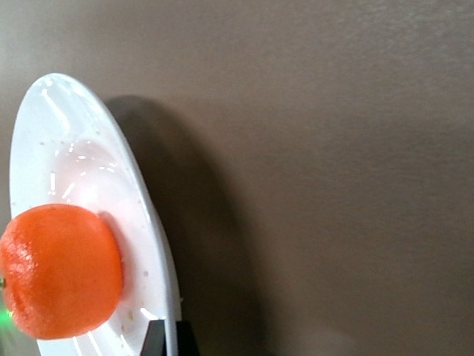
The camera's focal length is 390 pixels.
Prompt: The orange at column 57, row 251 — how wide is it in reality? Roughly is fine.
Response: 6 cm wide.

